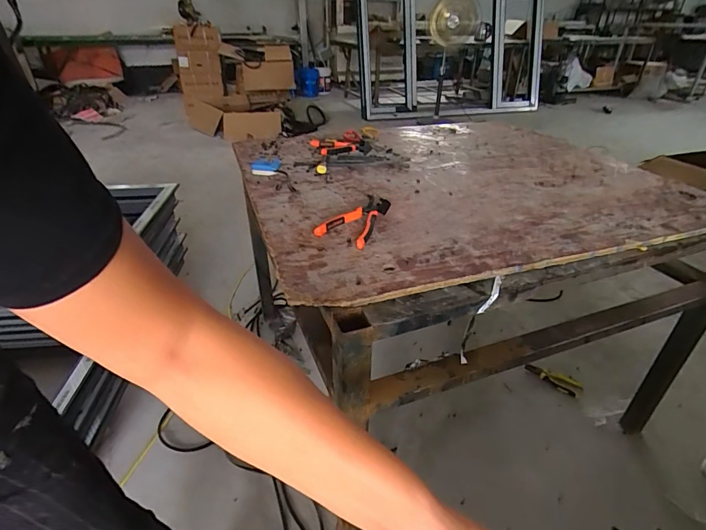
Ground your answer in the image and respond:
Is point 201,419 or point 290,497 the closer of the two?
point 201,419

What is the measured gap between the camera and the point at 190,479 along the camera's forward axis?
43.12 inches

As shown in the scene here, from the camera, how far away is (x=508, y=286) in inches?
25.26

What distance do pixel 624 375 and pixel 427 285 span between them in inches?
44.99

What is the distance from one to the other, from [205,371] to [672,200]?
103.6 cm

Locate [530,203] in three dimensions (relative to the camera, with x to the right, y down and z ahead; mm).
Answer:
(385, -133, 865)

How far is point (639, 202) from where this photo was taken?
878 millimetres

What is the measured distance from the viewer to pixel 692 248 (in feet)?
2.550

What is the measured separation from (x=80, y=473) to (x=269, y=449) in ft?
1.207

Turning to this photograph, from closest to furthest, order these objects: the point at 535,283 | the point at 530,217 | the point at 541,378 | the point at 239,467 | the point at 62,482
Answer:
the point at 62,482 → the point at 535,283 → the point at 530,217 → the point at 239,467 → the point at 541,378

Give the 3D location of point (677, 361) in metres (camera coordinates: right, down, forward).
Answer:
(0.892, 0.265, 1.090)

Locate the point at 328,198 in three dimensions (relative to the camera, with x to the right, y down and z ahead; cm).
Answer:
(-5.4, -15.0, 89.8)

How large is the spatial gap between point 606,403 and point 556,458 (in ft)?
0.951

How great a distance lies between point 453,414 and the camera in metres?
1.301

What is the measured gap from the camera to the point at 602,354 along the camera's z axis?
1.415 meters

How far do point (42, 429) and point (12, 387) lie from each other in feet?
0.205

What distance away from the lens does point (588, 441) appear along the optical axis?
1202 millimetres

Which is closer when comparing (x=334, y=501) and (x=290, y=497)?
(x=334, y=501)

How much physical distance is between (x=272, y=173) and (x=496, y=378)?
3.166 ft

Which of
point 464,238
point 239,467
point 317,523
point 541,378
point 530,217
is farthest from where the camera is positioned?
point 541,378

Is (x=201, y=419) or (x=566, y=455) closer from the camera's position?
(x=201, y=419)

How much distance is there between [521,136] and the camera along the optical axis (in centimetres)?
133.2

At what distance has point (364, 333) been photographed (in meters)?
0.556
